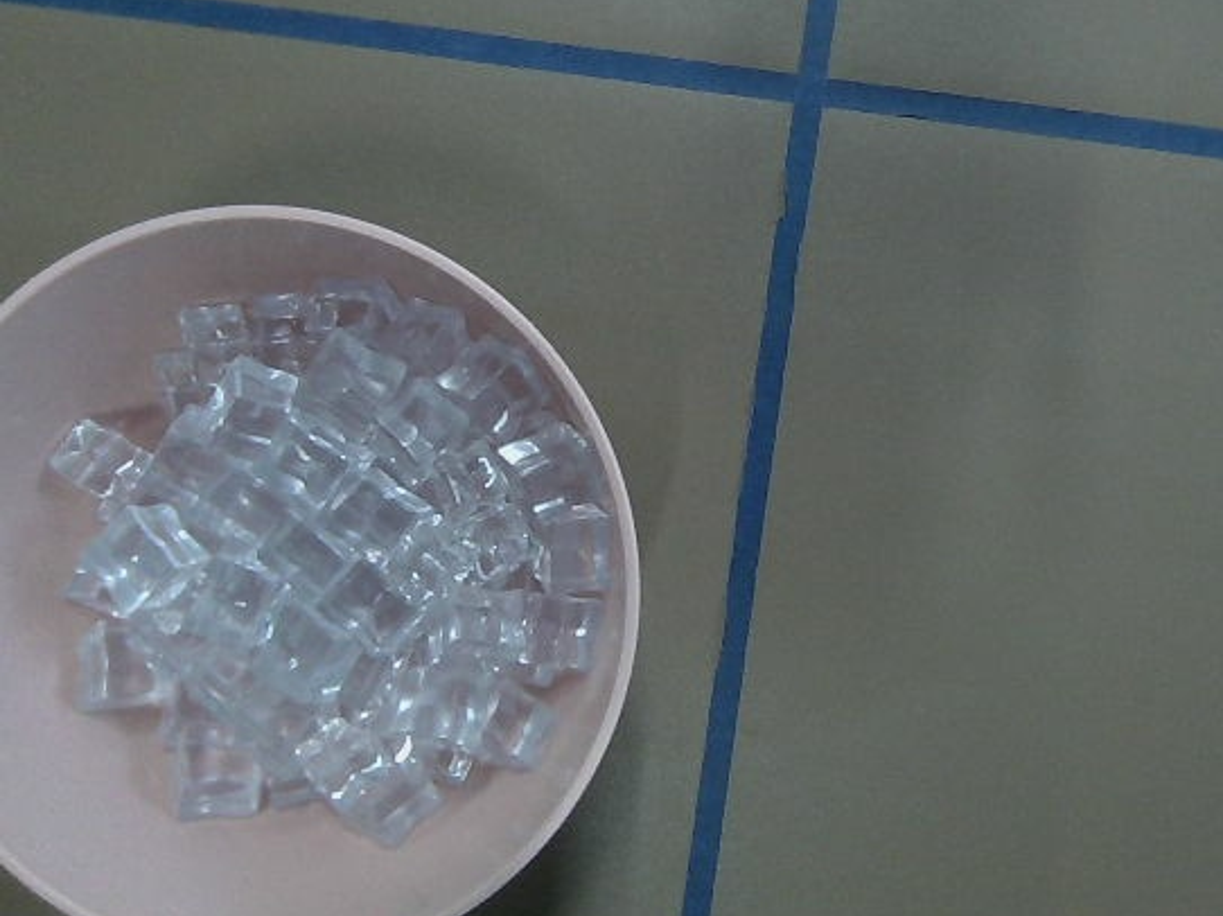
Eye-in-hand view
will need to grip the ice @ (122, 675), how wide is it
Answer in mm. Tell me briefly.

Close to 23 mm.

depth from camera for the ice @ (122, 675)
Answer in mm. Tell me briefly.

324 mm.

